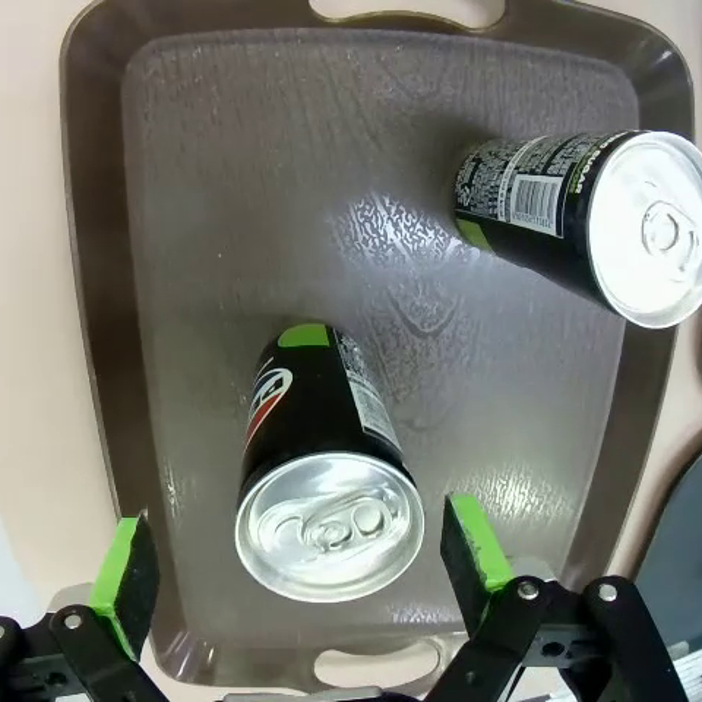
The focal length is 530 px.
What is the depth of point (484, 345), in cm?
24.2
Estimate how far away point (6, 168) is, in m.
0.217
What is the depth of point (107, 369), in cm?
23.1
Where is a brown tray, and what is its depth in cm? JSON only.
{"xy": [268, 190], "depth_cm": 21.9}
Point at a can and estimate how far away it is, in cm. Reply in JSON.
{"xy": [329, 511], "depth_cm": 13.6}
